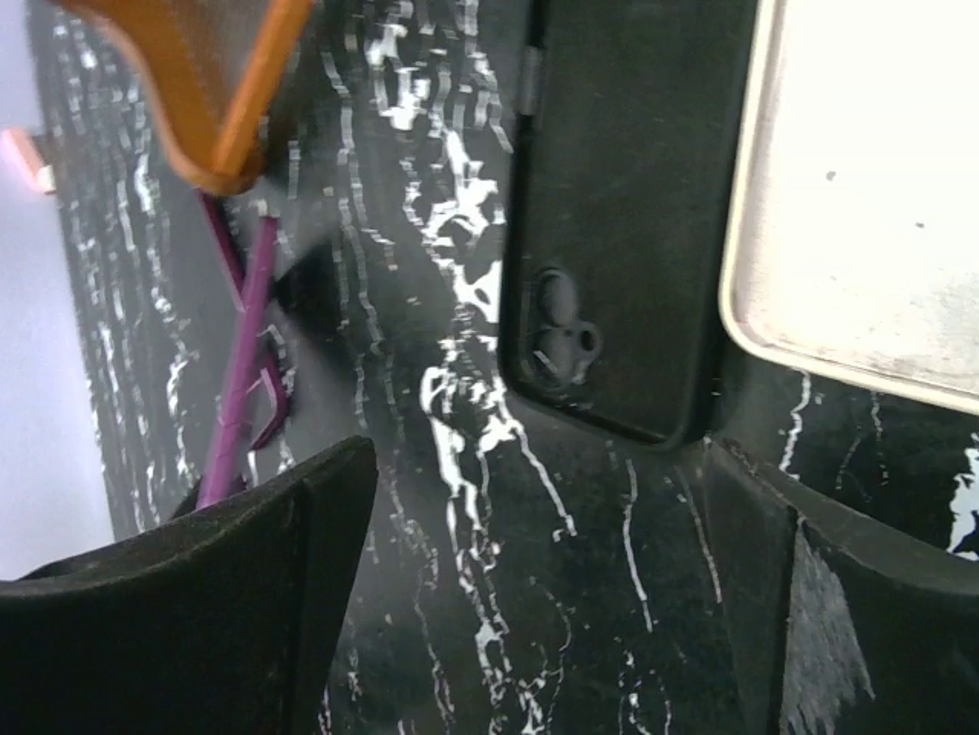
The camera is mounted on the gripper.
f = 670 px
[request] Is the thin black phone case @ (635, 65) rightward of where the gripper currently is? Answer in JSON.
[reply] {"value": true}
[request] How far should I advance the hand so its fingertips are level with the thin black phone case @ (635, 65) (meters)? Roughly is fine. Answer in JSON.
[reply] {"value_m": 0.10}
